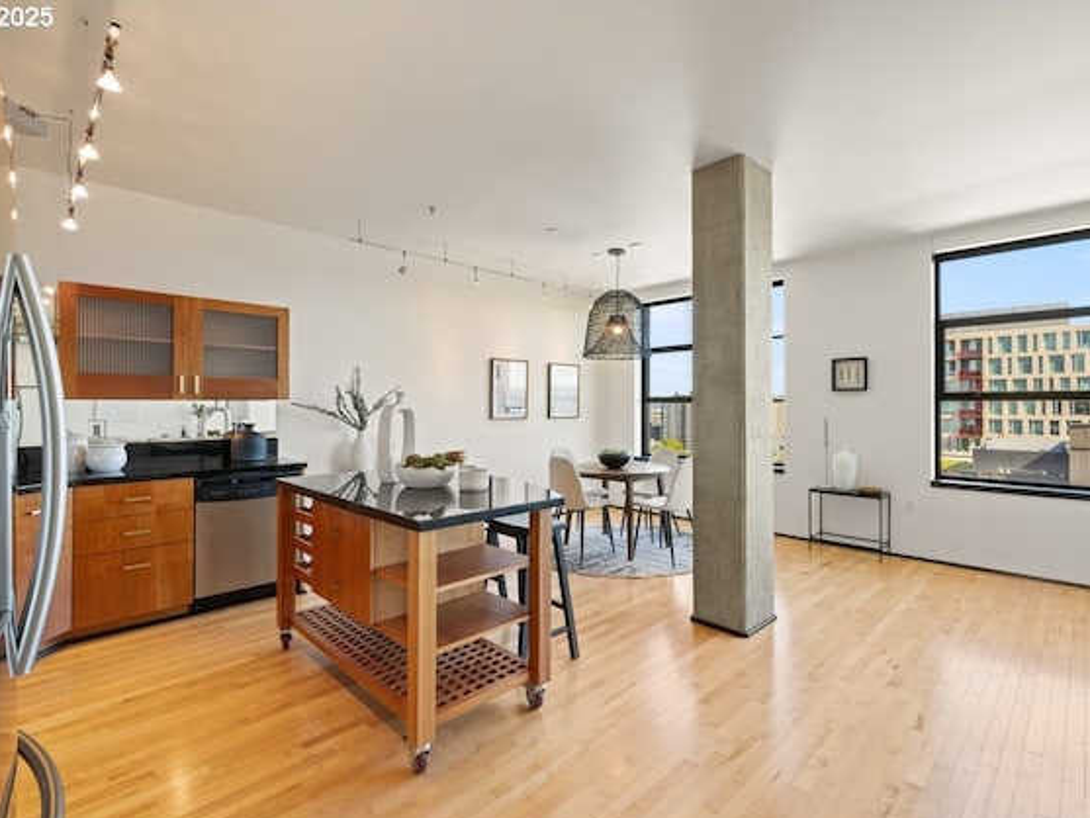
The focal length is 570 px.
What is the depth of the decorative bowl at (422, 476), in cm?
272.5
